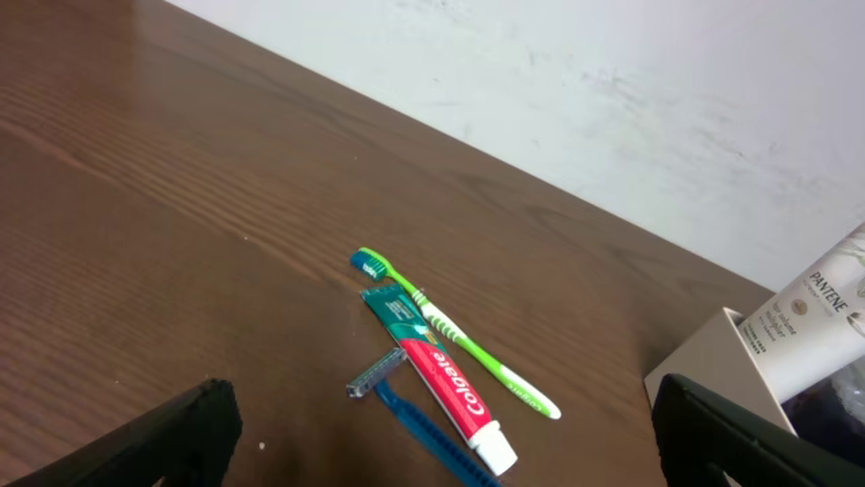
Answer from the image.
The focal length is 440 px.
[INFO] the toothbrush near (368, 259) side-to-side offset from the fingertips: 5.1 cm left
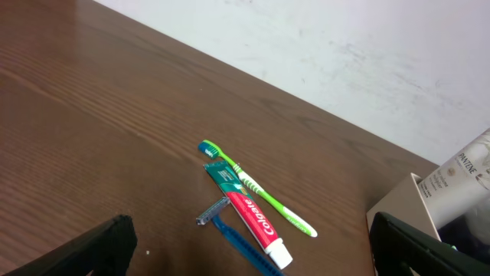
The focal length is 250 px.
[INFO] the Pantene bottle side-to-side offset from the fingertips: 21.4 cm right
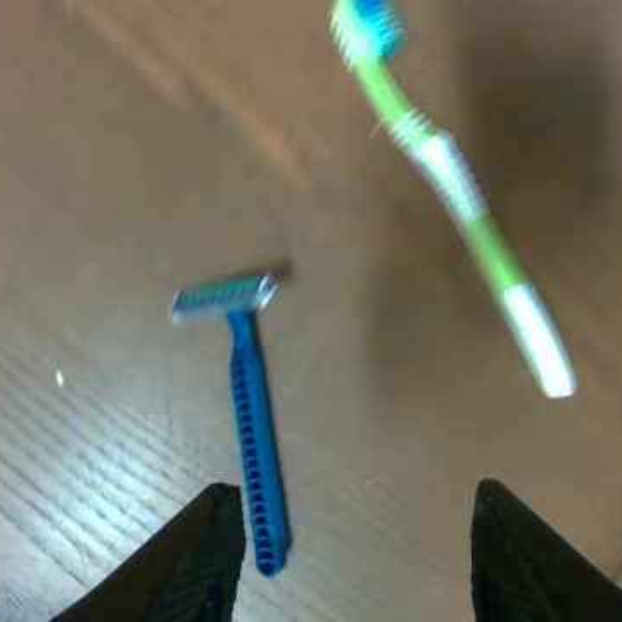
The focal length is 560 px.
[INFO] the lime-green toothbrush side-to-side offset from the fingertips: 4.5 cm right
